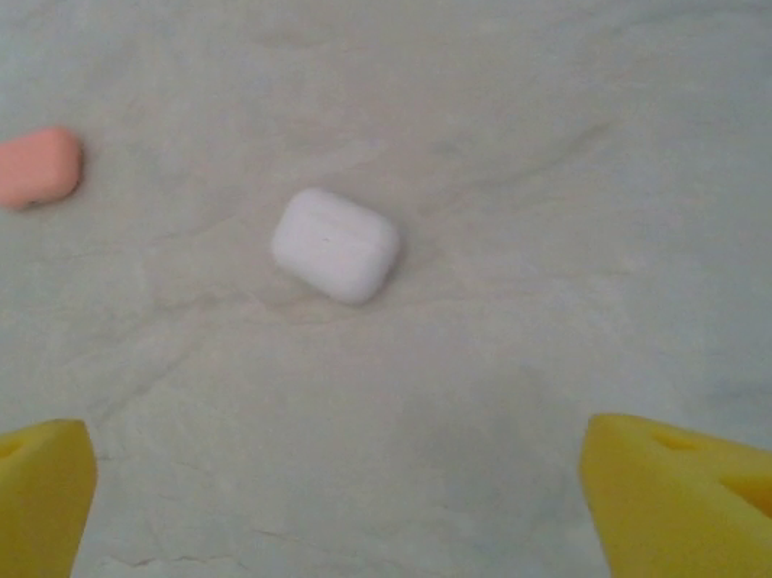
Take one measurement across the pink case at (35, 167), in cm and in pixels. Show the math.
Physical span ≈ 4.3 cm
Endpoints: (29, 134), (43, 203)
Span in pixels = √((43 - 29)² + (203 - 134)²) = 70 px
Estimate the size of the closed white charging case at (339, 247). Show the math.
Physical span ≈ 5.8 cm
Endpoints: (282, 218), (390, 273)
Span in pixels = √((390 - 282)² + (273 - 218)²) = 121 px
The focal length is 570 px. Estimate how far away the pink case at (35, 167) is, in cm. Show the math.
Depth = focal length · physical span / span in pixels = 570 · 4.3 / 70 = 35.0 cm
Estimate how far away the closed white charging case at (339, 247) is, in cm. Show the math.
Depth = focal length · physical span / span in pixels = 570 · 5.8 / 121 = 27.3 cm
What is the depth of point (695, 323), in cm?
23.2
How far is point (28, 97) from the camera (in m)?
0.377
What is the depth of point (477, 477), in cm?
24.1
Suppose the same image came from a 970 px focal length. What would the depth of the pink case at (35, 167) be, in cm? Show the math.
Depth = focal length · physical span / span in pixels = 970 · 4.3 / 70 = 59.6 cm
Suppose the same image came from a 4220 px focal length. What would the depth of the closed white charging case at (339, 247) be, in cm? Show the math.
Depth = focal length · physical span / span in pixels = 4220 · 5.8 / 121 = 202.3 cm
